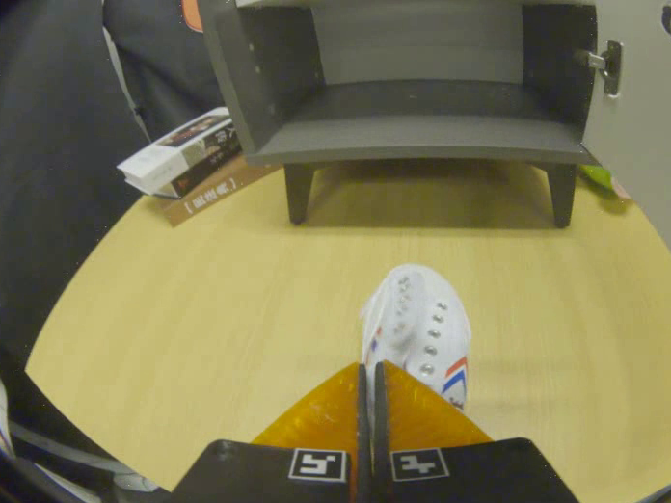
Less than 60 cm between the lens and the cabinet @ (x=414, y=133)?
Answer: Yes
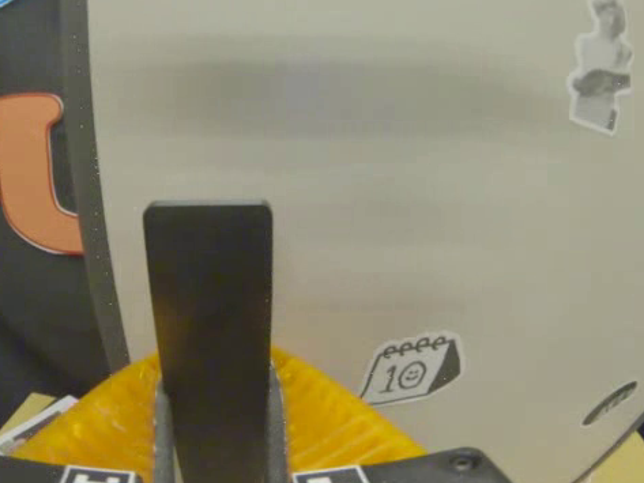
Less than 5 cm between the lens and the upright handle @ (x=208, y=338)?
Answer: No
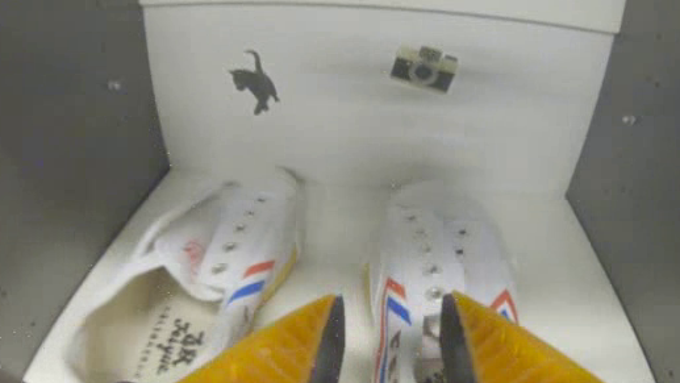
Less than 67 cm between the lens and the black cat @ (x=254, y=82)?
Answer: Yes
